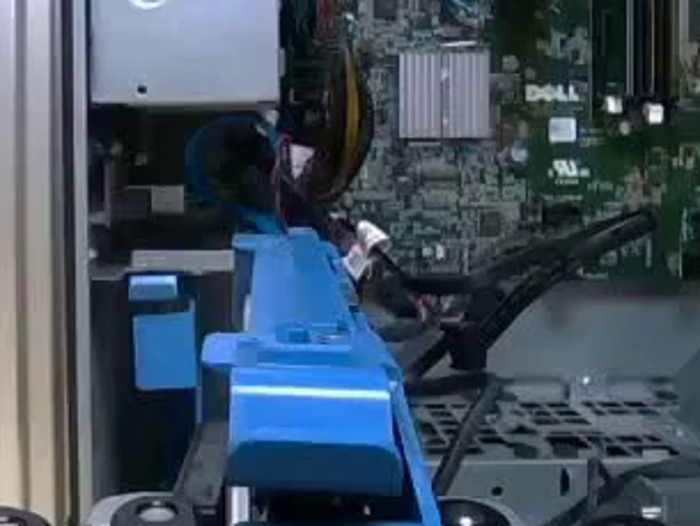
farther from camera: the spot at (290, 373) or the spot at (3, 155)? spot at (3, 155)
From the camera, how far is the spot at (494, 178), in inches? 18.0
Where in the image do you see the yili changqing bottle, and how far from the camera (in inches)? Not in view.
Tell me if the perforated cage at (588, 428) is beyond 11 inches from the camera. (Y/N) Y.
